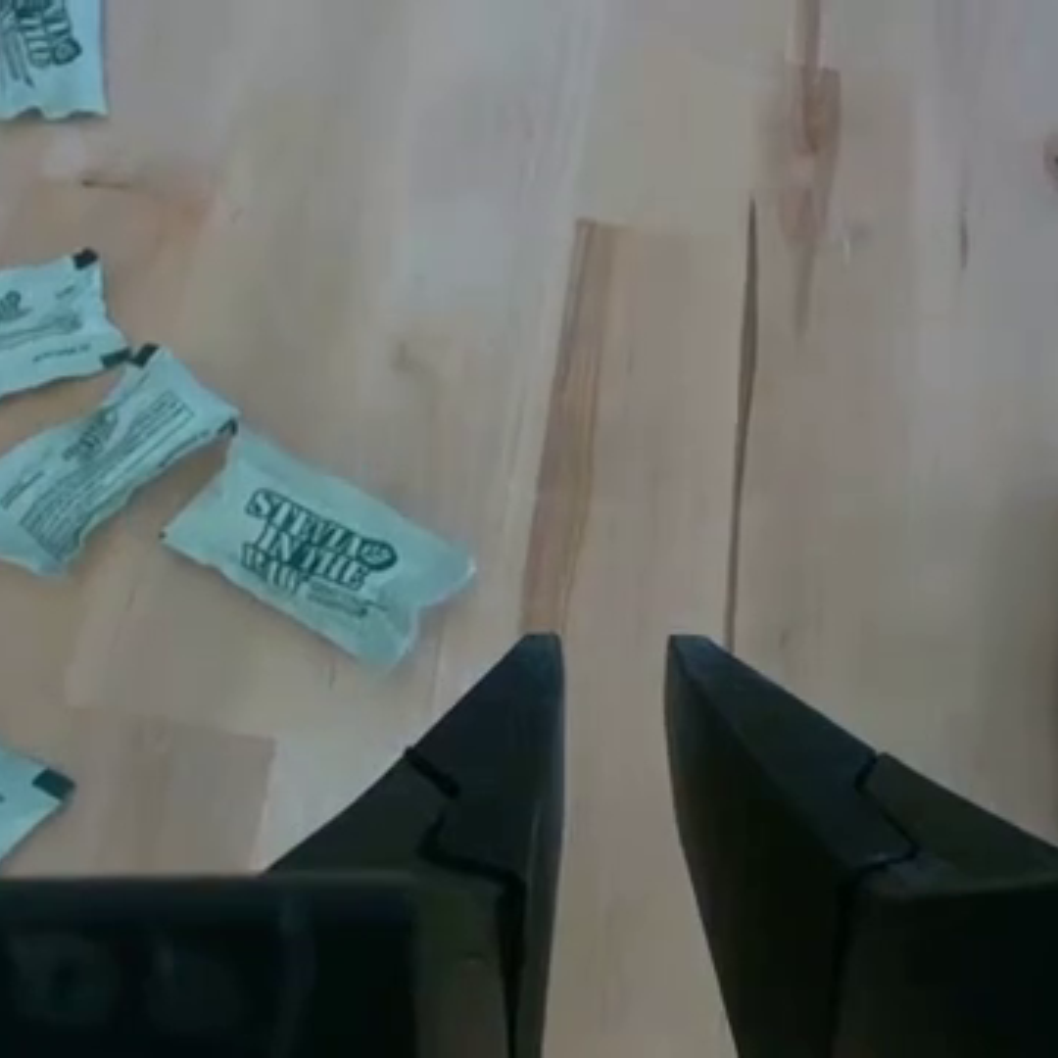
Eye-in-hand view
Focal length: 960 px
the pale sachet at pixel x=330, y=556 longest dimension (cm): 5.1
the pale sachet at pixel x=330, y=556 grip opening (cm): 2.9
